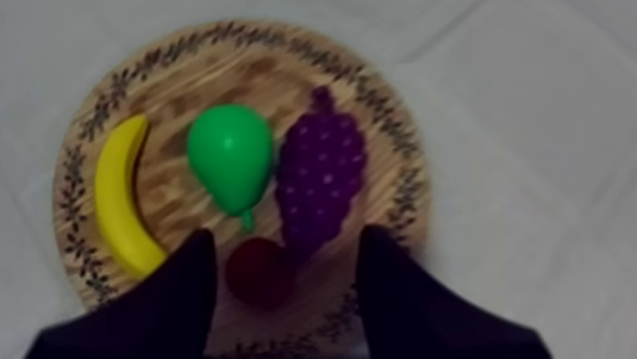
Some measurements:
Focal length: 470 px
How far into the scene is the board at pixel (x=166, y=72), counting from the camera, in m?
0.395 m
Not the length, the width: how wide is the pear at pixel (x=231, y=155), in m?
0.065 m
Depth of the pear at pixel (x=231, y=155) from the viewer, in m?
0.315 m
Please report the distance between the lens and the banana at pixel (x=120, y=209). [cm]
31.2 cm
